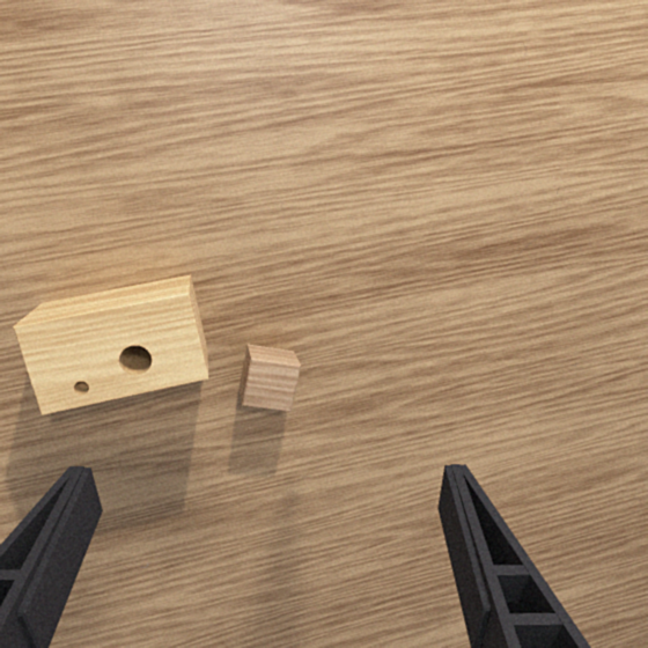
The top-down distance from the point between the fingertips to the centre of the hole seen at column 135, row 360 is 0.04 meters.
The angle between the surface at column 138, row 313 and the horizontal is 0°.
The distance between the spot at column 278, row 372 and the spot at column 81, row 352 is 0.09 meters.
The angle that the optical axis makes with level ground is 71°.
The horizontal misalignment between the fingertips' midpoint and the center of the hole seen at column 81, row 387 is 0.07 meters.
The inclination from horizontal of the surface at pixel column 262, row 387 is 0°.
